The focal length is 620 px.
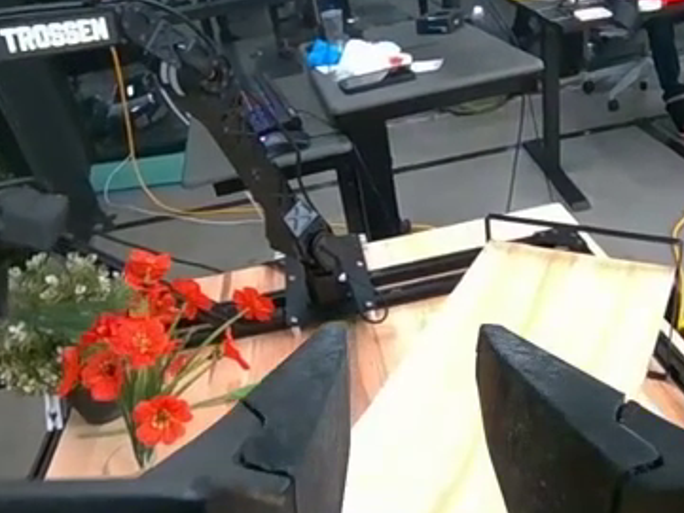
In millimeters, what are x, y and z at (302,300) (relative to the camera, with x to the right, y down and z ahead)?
(-56, 62, 890)

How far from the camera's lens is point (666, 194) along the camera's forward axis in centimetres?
268.2

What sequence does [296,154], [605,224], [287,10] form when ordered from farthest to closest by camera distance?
[287,10] → [605,224] → [296,154]

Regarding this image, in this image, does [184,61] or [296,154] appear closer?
[184,61]

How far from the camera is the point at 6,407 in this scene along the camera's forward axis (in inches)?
86.78

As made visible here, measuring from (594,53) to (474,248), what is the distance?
3.19 meters

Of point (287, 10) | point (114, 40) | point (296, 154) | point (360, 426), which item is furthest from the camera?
point (287, 10)

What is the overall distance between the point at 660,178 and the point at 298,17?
81.12 inches

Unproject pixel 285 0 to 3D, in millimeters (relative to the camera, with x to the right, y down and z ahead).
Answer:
(-307, -1393, 3307)

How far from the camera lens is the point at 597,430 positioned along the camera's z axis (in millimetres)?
66

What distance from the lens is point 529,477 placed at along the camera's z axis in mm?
80

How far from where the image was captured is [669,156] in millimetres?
2985

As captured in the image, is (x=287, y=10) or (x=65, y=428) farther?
(x=287, y=10)

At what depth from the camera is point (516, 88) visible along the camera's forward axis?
4.193ft

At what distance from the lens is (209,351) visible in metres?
0.88

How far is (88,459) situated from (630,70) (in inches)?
140.40

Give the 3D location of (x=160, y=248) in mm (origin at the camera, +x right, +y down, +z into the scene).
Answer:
(-913, -40, 3125)

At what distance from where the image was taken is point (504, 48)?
1404mm

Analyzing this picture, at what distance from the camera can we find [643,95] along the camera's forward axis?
11.338 ft

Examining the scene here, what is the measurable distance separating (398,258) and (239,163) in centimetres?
34.3

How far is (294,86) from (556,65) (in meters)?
1.42

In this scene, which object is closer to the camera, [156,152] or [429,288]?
[429,288]

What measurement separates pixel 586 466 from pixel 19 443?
2.31m
